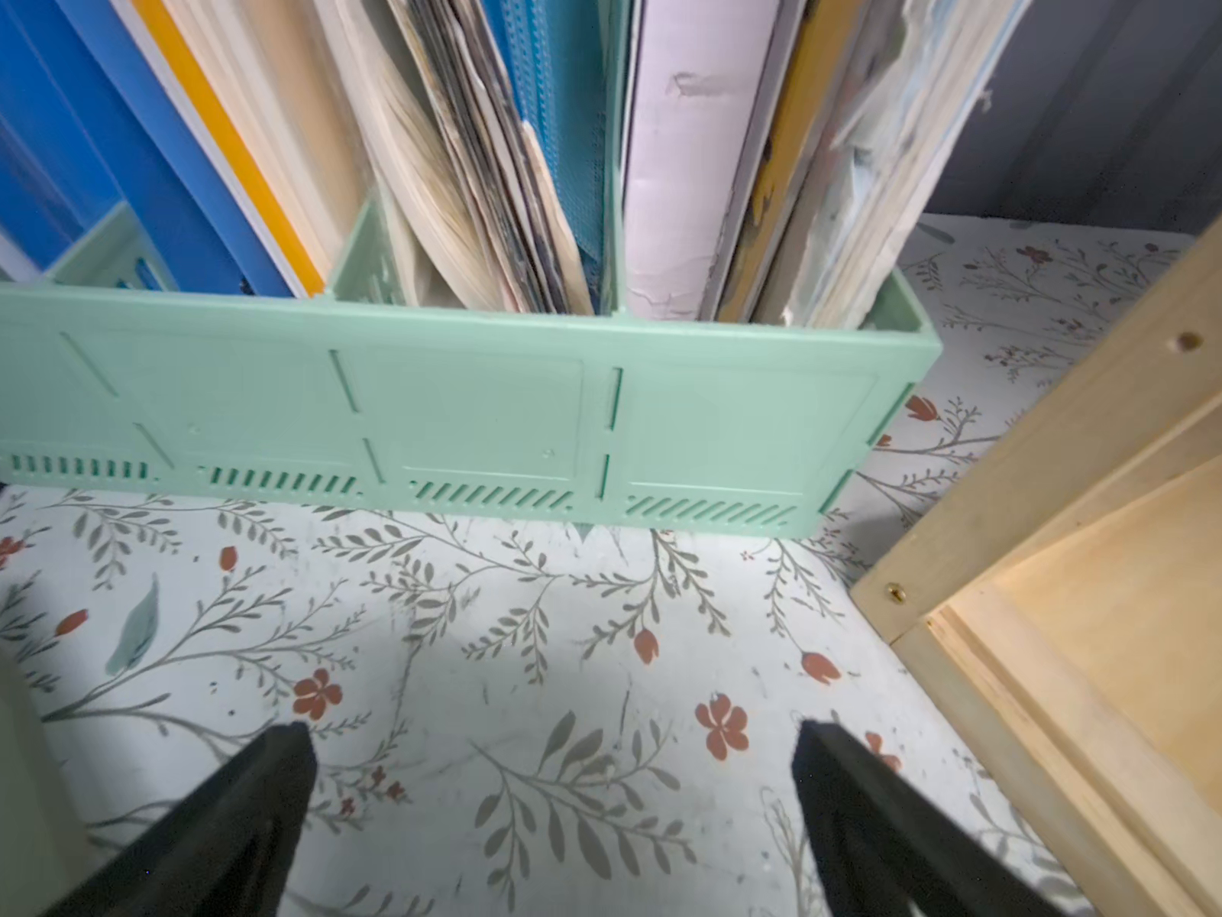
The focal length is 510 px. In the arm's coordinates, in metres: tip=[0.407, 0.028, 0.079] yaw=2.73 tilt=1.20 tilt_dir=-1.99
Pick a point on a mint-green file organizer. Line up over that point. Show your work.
Mint-green file organizer: at (341, 399)
Where the gripper would land: (545, 817)
Error right in the picture ≈ -0.064 m
Error up in the picture ≈ 0.093 m
Picture right, in the arm's axes = (cos(yaw), sin(yaw)) = (cos(2.73), sin(2.73)) = (-0.916, 0.400)
Picture up, in the arm's axes = (-sin(yaw), cos(yaw)) = (-0.400, -0.916)
Move = error right × picture right + error up × picture up = -0.064 × (-0.916, 0.400) + 0.093 × (-0.400, -0.916) = (0.021, -0.111) m
Goal = tip + move = (0.407, 0.028) + (0.021, -0.111) = (0.428, -0.083) m
Distance to move = √(0.021² + (-0.111)²) = 0.113 m
Already lined up (within 0.02 m)? 0.113 ≥ 0.02, so no
